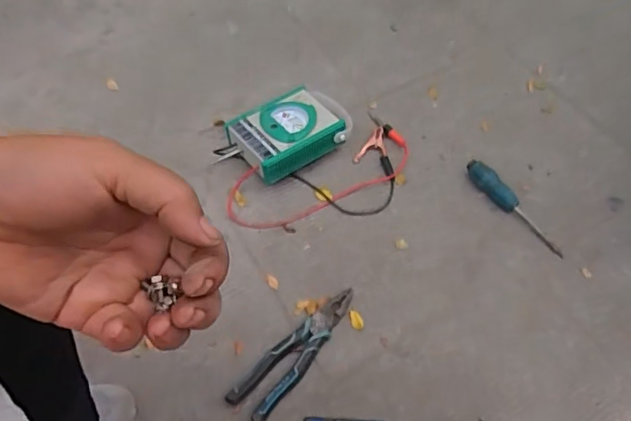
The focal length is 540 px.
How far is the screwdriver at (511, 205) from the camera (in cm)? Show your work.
Opposite edges: (468, 162), (563, 257)
Physical span parallel to the image plane ~ 19.3 cm
Apparent span = sqrt((563 - 468)**2 + (257 - 162)**2) = 134 px
Distance from the camera = focal length * physical span / apparent span = 540 * 19.3 / 134 = 77.8 cm
